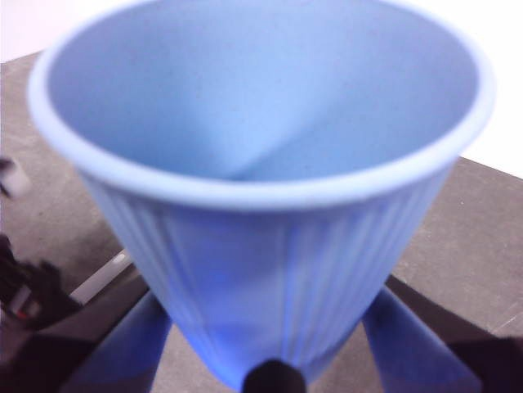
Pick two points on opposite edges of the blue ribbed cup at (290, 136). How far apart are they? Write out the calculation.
Real size ≈ 7.5 cm
Edges: (129, 250), (448, 26)
Size in the image = sqrt((448 - 129)^2 + (250 - 26)^2) = 390 px
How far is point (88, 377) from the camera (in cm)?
7.3
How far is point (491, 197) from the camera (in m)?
0.63
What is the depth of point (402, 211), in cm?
5.6
